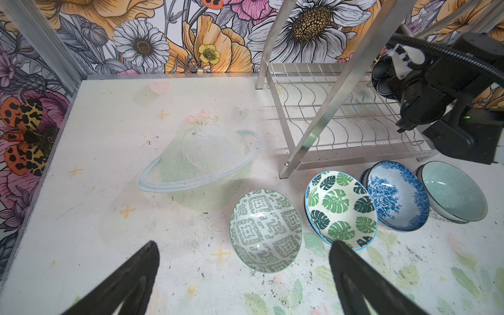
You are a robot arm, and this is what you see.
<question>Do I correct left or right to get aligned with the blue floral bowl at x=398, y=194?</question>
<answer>Right.</answer>
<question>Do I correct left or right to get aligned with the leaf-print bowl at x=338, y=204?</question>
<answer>Right.</answer>
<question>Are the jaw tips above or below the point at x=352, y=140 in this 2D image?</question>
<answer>Below.</answer>
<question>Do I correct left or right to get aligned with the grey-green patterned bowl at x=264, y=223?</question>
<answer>Right.</answer>
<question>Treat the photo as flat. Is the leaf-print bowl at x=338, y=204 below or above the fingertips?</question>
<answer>Above.</answer>
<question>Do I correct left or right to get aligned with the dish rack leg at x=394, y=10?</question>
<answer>Right.</answer>
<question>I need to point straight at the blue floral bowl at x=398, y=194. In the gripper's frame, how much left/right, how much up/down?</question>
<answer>Right by 12.4 inches / down by 5.8 inches.</answer>
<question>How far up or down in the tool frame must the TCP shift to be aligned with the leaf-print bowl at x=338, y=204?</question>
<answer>Down by 6.0 inches.</answer>
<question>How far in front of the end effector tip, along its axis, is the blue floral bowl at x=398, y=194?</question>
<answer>8.7 inches.</answer>
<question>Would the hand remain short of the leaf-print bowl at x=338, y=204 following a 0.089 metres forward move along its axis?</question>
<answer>Yep.</answer>
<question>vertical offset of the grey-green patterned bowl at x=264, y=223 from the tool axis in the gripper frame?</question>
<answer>Down by 6.8 inches.</answer>
